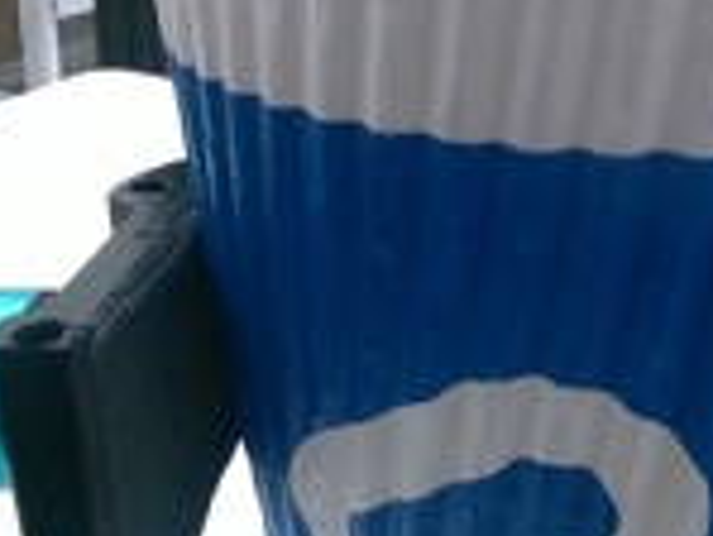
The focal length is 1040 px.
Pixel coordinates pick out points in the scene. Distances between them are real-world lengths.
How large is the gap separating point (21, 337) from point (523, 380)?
3.5cm

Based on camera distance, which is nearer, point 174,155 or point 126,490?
point 126,490

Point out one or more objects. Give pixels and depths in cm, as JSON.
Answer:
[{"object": "ribbed cup", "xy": [634, 241], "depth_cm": 5.8}]

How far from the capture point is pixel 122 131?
518mm

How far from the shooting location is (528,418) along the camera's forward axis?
0.067 m

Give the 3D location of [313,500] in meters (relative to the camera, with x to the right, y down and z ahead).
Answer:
(-0.003, 0.018, 0.082)

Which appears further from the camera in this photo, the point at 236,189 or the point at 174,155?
the point at 174,155

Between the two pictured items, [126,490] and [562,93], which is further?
[126,490]

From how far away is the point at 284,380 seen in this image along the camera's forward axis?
0.079 meters

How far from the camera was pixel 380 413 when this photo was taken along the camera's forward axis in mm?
72

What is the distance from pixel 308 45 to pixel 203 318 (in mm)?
33

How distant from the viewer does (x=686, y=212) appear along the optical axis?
0.057m

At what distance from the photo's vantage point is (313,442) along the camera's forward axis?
0.258ft

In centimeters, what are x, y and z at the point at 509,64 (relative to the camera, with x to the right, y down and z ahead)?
(0.8, -1.1, 5.5)

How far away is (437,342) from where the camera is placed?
6.6 cm

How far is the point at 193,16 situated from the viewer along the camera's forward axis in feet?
0.225
